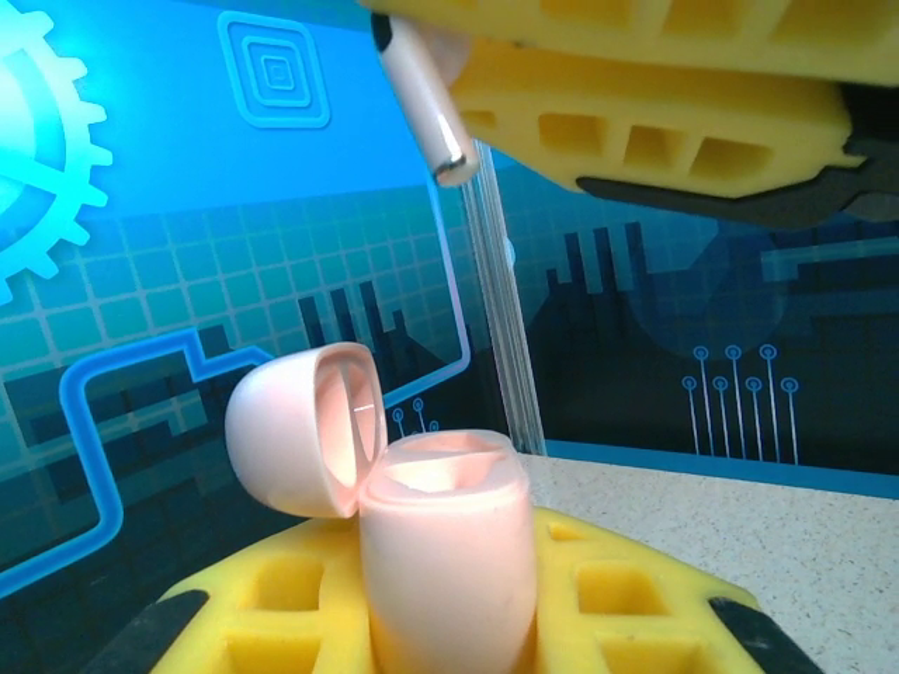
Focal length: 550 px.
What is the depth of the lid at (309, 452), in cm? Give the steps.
Actual size ≈ 2.0 cm
Opposite edges: (292, 355), (321, 516)
Size in the image = √((321 - 292)² + (516 - 355)²) = 164 px
Distance from the camera = focal length × actual size / size in the image = 550 × 2.0 / 164 = 6.7 cm
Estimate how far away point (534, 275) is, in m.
0.787
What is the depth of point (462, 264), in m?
0.787
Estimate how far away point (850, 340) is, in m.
0.560
